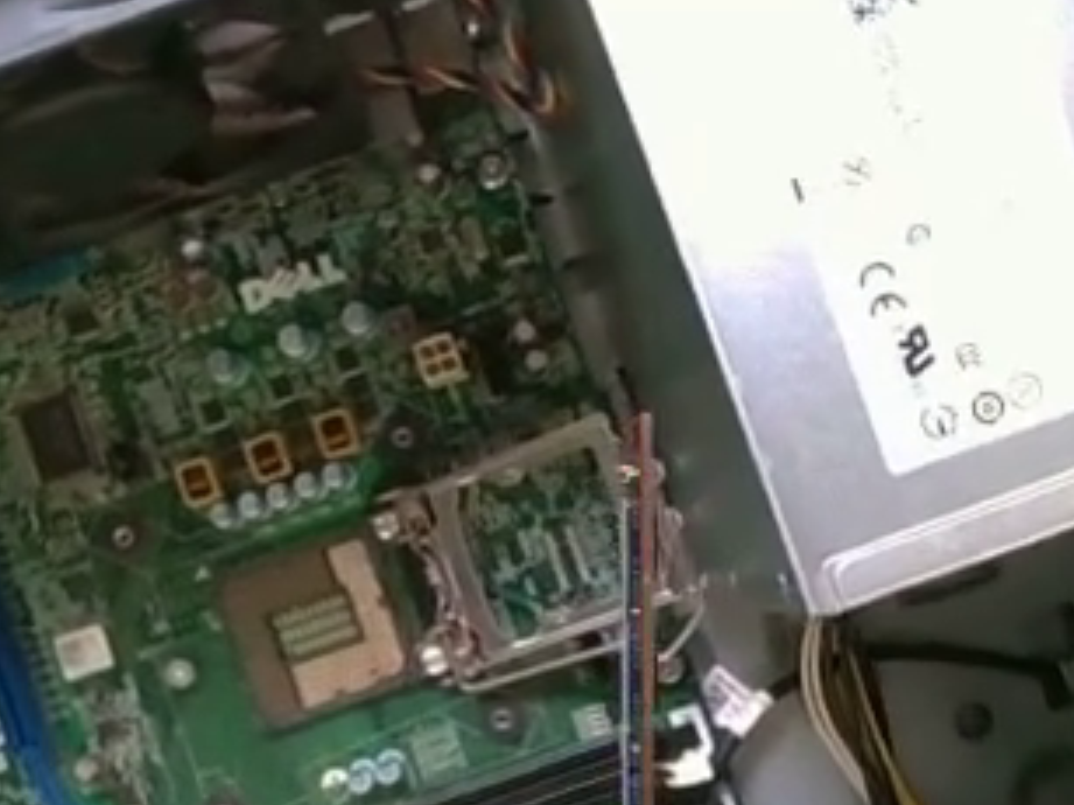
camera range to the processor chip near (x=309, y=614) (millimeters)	348
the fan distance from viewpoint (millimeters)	207
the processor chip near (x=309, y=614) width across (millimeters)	40
